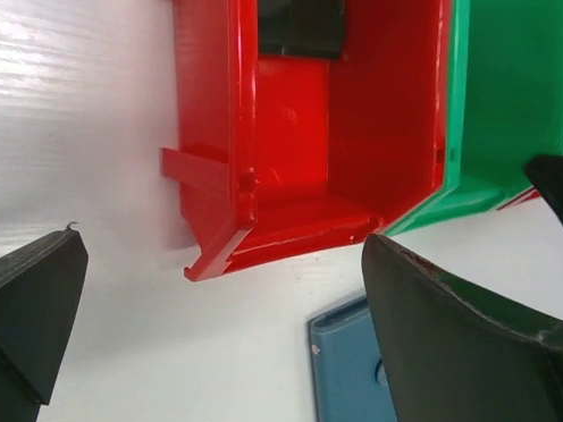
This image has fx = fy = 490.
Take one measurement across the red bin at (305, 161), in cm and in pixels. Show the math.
True size ≈ 13.0 cm
Edge pixels: (177, 94), (446, 94)
Apparent size = 446 − 177 = 269 px
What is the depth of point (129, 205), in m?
0.244
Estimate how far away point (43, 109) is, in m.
0.216
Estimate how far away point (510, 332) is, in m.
0.073
